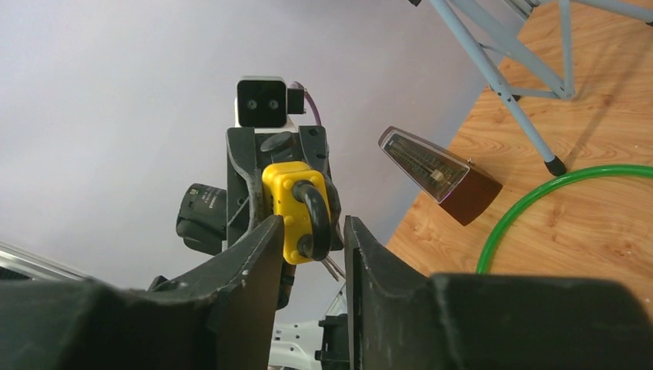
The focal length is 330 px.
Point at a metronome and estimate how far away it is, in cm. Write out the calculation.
Position in the image: (461, 186)
Edges: (389, 127), (485, 207)
Apparent size = sqrt((485 - 389)^2 + (207 - 127)^2) = 125 px
Real size ≈ 20.9 cm
Distance from the camera = focal length * real size / apparent size = 330 * 20.9 / 125 = 55.2 cm
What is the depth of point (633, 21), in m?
0.481
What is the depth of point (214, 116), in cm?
68.2
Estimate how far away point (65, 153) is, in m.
0.643
